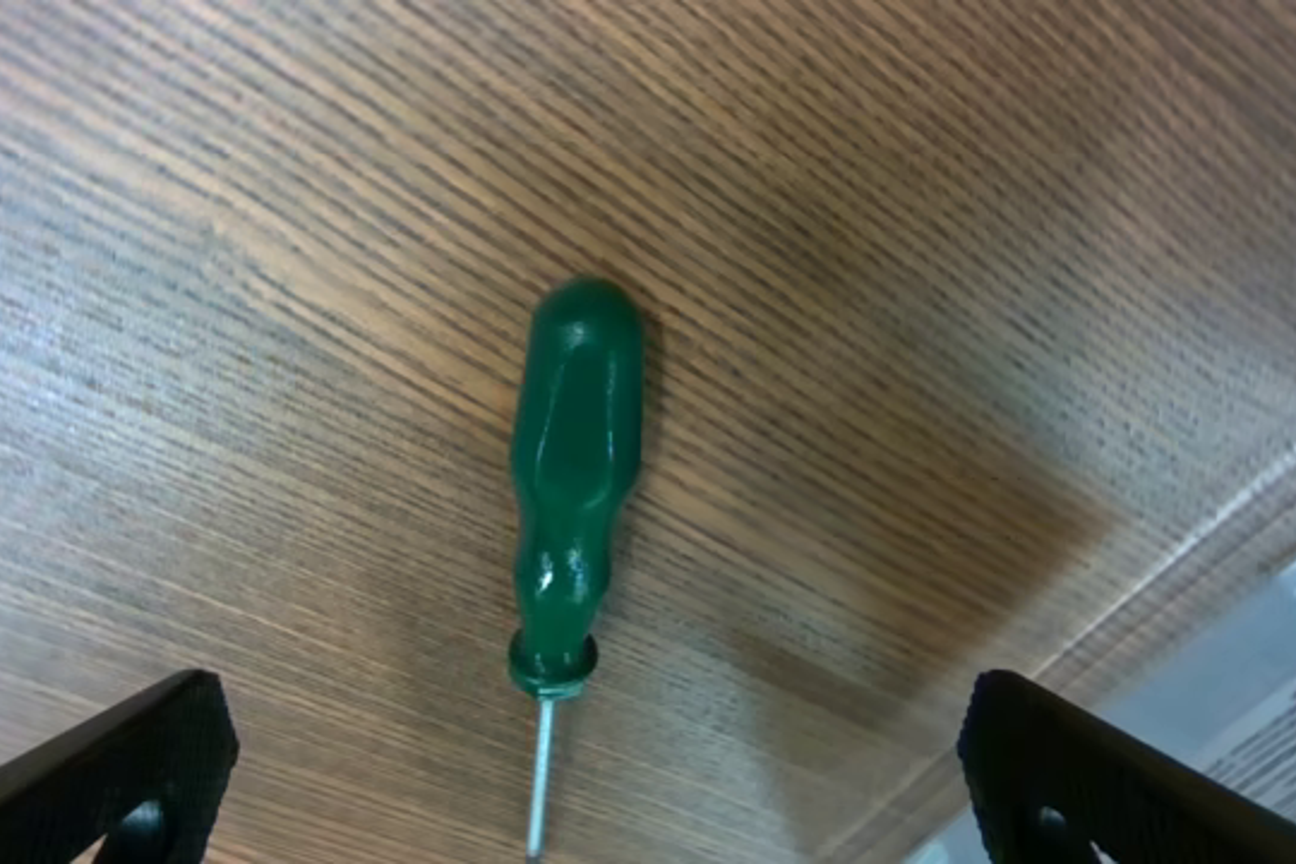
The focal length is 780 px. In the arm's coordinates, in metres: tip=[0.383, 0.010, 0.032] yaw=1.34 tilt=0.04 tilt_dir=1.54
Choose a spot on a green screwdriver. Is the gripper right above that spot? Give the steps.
Green screwdriver: pixel (584, 375)
Where the gripper would land: (592, 570)
Gap right in the image ≈ -0.001 m
Gap up in the image ≈ 0.033 m
Image right, in the arm's axes = (cos(yaw), sin(yaw)) = (cos(1.34), sin(1.34)) = (0.229, 0.973)
Image up, in the arm's axes = (-sin(yaw), cos(yaw)) = (-0.973, 0.229)
Move = gap right × image right + gap up × image up = -0.001 × (0.229, 0.973) + 0.033 × (-0.973, 0.229) = (-0.032, 0.007) m
Target = tip + move = (0.383, 0.010) + (-0.032, 0.007) = (0.351, 0.017) m
Length of the move = √((-0.032)² + 0.007²) = 0.033 m
Lined up (within 0.02 m)? 0.033 ≥ 0.02, so no
